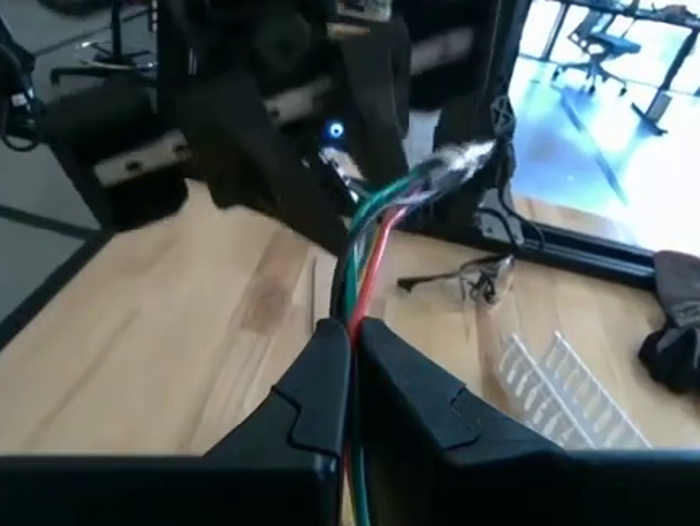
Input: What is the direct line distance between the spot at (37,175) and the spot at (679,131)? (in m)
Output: Looks like 3.733 metres.
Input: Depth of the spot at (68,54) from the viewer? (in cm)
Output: About 256.5 centimetres from the camera.
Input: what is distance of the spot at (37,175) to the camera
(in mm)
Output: I'd say 1947 millimetres.
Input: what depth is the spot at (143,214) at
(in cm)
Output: About 20.9 centimetres from the camera.
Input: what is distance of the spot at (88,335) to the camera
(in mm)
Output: Somewhere near 432 millimetres.
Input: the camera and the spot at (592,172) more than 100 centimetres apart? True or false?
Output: true
